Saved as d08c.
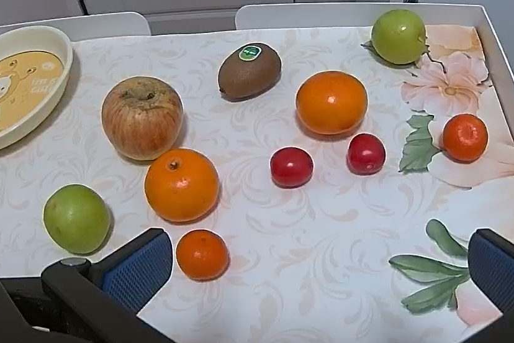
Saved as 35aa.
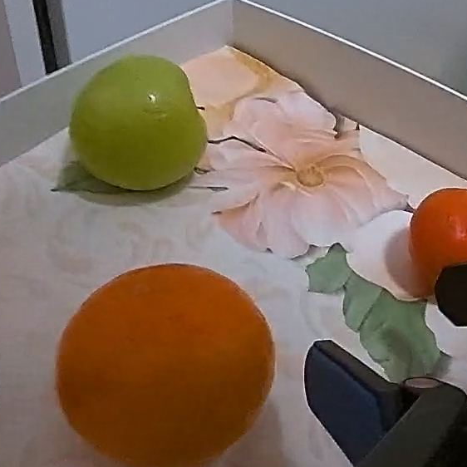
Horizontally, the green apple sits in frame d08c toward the left.
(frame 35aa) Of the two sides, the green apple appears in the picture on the left.
